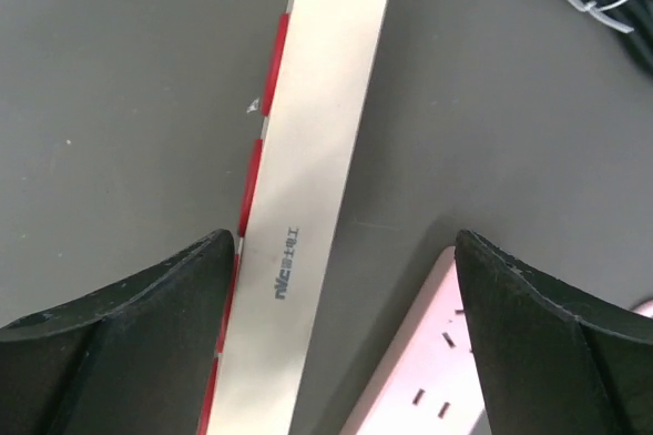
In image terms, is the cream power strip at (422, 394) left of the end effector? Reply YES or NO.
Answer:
NO
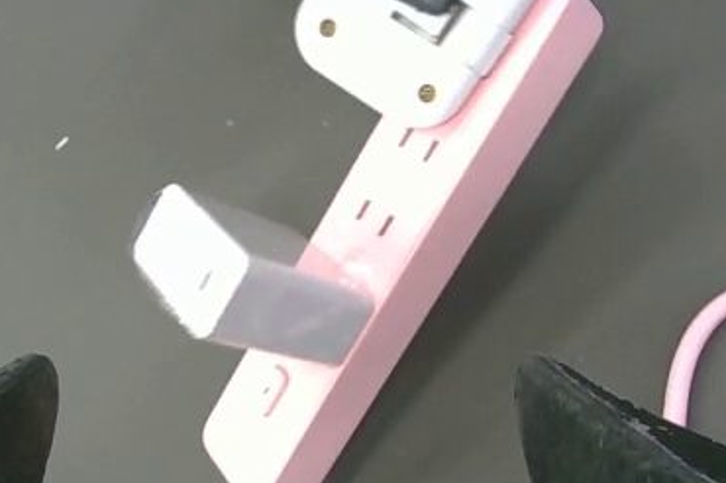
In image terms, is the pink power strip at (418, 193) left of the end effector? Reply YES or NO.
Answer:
NO
